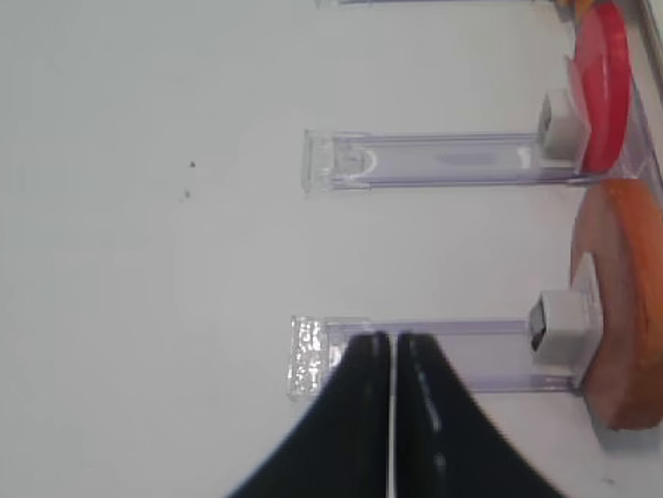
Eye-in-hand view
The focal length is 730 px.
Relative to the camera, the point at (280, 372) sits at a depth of 34.5 cm.
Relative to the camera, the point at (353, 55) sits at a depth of 44.9 cm.
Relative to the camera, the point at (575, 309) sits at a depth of 28.4 cm.
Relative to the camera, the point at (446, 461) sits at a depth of 8.0 cm.
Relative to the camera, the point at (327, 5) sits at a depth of 47.6 cm.
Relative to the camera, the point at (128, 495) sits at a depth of 32.7 cm.
